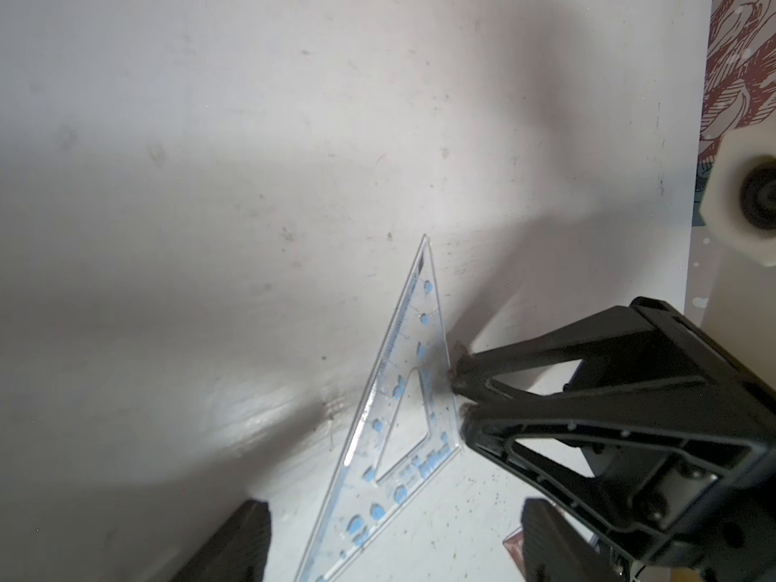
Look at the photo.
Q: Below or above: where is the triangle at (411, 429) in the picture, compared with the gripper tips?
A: above
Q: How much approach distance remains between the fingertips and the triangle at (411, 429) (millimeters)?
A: 41 mm
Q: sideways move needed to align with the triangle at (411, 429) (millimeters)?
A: 5 mm right
